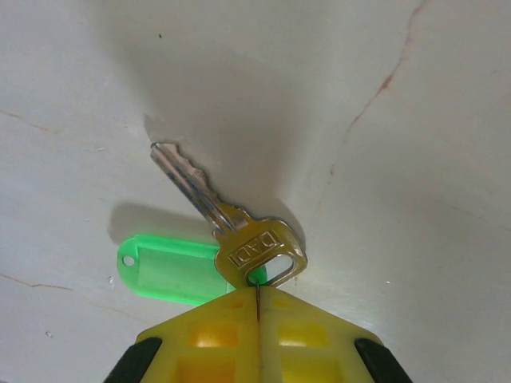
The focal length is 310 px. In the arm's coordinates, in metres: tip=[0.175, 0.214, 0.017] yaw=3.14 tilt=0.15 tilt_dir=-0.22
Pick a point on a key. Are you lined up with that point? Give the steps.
Key: at (251, 241)
Going straight down, the gripper lands at: (260, 291)
Gap right in the image ≈ -0.002 m
Gap up in the image ≈ 0.022 m
Image right, in the arm's axes = (cos(yaw), sin(yaw)) = (cos(3.14), sin(3.14)) = (-1.000, 0.002)
Image up, in the arm's axes = (-sin(yaw), cos(yaw)) = (-0.002, -1.000)
Move = gap right · image right + gap up · image up = -0.002 · (-1.000, 0.002) + 0.022 · (-0.002, -1.000) = (0.002, -0.022) m
New position = tip + move = (0.175, 0.214) + (0.002, -0.022) = (0.177, 0.192) m
Length of the move = √(0.002² + (-0.022)²) = 0.022 m
Lined up (within 0.02 m)? 0.022 ≥ 0.02, so no
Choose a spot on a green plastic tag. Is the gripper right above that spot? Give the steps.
Green plastic tag: at (160, 267)
Going straight down, the gripper lands at: (260, 291)
Gap right in the image ≈ -0.031 m
Gap up in the image ≈ 0.007 m
Image right, in the arm's axes = (cos(yaw), sin(yaw)) = (cos(3.14), sin(3.14)) = (-1.000, 0.002)
Image up, in the arm's axes = (-sin(yaw), cos(yaw)) = (-0.002, -1.000)
Move = gap right · image right + gap up · image up = -0.031 · (-1.000, 0.002) + 0.007 · (-0.002, -1.000) = (0.031, -0.007) m
New position = tip + move = (0.175, 0.214) + (0.031, -0.007) = (0.206, 0.207) m
Length of the move = √(0.031² + (-0.007)²) = 0.032 m
Lined up (within 0.02 m)? 0.032 ≥ 0.02, so no
